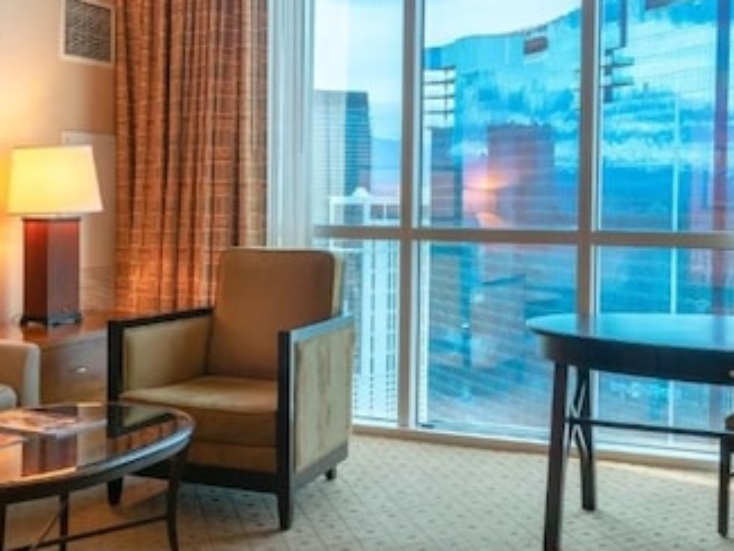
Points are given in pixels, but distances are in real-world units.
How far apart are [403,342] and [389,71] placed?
1.33m

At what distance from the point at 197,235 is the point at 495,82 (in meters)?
1.65

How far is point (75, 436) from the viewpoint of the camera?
2.93 meters

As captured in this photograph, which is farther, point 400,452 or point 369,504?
point 400,452

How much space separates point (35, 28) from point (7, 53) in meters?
0.24

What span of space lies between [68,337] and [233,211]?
1277 mm

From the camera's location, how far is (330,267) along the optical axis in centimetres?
419

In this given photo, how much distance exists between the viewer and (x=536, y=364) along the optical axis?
4.96 m

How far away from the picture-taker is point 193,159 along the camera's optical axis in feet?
17.0

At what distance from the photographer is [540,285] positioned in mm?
4887

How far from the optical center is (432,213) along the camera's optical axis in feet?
16.5

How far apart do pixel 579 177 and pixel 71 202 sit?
2.27m

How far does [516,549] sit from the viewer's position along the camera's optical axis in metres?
3.52

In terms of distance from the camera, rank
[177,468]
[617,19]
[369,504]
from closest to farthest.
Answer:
1. [177,468]
2. [369,504]
3. [617,19]

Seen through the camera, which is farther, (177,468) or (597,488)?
(597,488)

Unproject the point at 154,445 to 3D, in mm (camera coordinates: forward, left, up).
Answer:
(2883, 596, -478)

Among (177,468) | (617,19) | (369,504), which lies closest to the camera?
(177,468)

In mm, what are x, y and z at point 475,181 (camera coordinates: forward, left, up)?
(4949, -509, 447)

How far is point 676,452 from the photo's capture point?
469cm

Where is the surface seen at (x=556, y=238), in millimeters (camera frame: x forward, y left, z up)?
(4799, -856, 174)

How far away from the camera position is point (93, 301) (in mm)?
5274

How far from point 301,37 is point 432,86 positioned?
2.28ft

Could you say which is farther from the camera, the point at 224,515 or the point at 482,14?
the point at 482,14
